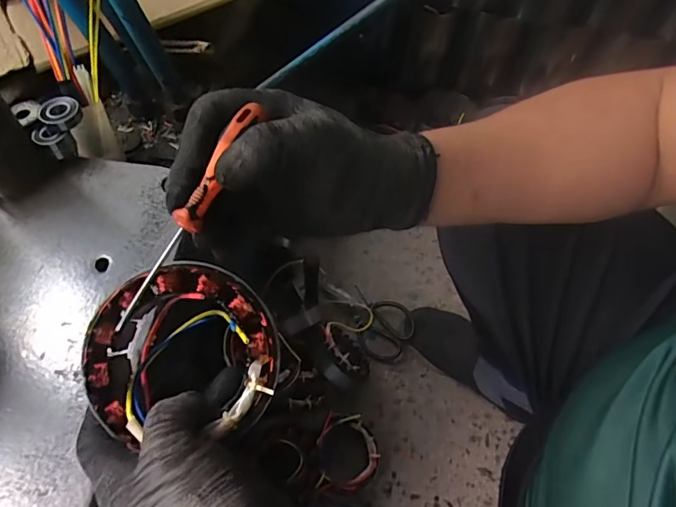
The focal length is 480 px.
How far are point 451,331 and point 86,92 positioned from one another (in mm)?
646

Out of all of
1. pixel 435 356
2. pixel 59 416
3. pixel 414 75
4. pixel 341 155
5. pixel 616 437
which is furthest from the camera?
pixel 414 75

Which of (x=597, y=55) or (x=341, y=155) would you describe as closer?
(x=341, y=155)

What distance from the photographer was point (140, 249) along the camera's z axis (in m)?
0.432

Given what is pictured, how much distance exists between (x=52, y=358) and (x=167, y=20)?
1.596 ft

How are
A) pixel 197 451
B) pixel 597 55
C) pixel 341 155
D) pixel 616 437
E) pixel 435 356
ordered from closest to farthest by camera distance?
pixel 197 451
pixel 341 155
pixel 616 437
pixel 435 356
pixel 597 55

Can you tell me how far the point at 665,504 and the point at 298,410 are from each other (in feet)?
1.612

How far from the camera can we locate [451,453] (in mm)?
790

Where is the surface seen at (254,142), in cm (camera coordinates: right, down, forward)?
(-4.4, -5.9, 25.3)

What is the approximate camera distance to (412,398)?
837 millimetres

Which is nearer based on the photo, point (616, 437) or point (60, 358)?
point (616, 437)

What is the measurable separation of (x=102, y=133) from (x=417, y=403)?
0.637 m

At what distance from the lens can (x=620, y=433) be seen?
12.65 inches

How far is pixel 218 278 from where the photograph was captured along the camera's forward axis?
11.60 inches

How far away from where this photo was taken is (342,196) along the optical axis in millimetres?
299

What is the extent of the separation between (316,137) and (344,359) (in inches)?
21.05

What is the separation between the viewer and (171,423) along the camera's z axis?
24.8cm

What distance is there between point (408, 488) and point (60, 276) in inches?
23.74

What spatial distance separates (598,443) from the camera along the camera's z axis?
1.082 feet

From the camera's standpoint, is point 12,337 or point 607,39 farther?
point 607,39

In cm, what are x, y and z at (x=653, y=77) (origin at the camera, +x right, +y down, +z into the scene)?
(24.6, -13.7, 38.6)

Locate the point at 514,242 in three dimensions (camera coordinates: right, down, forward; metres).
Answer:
(0.165, -0.010, 0.461)

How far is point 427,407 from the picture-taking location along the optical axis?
0.830m
